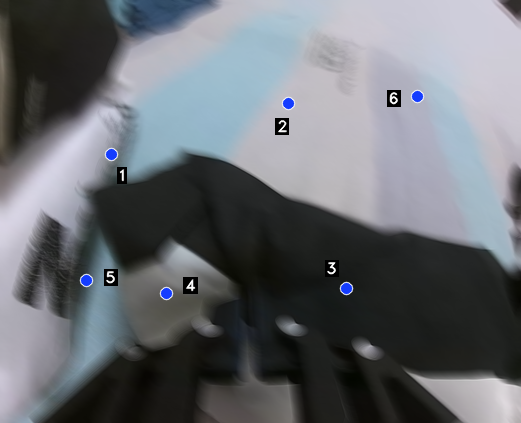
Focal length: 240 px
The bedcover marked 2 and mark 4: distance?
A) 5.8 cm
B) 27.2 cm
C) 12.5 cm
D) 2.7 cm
B
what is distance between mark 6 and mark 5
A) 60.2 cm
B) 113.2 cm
A
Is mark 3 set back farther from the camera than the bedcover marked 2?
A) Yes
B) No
B
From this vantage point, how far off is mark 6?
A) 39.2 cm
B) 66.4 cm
A
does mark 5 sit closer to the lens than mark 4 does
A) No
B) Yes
A
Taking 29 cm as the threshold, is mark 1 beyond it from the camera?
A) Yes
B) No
B
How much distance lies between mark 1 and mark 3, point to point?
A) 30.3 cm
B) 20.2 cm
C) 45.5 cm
B
